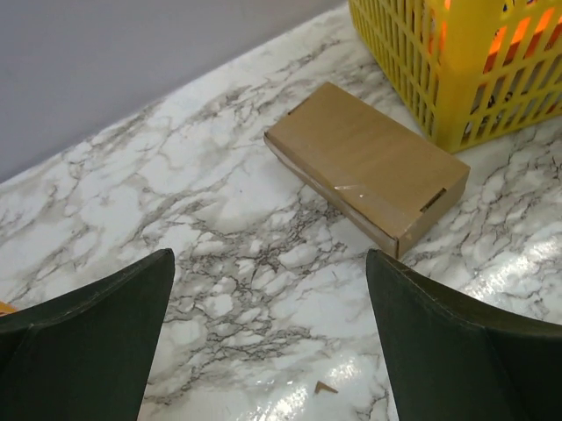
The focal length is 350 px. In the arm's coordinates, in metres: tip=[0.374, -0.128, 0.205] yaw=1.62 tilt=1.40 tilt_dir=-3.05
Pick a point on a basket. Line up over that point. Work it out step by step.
Basket: pixel (472, 66)
Where the gripper would land: (326, 337)
Offset right in the image ≈ 0.133 m
Offset up in the image ≈ 0.154 m
Image right, in the arm's axes = (cos(yaw), sin(yaw)) = (cos(1.62), sin(1.62)) = (-0.049, 0.999)
Image up, in the arm's axes = (-sin(yaw), cos(yaw)) = (-0.999, -0.049)
Move = offset right * image right + offset up * image up = 0.133 * (-0.049, 0.999) + 0.154 * (-0.999, -0.049) = (-0.160, 0.125) m
Goal = tip + move = (0.374, -0.128) + (-0.160, 0.125) = (0.214, -0.003) m
Distance to move = sqrt((-0.160)^2 + 0.125^2) = 0.203 m
Lined up already (within 0.02 m)? 0.203 >= 0.02, so no
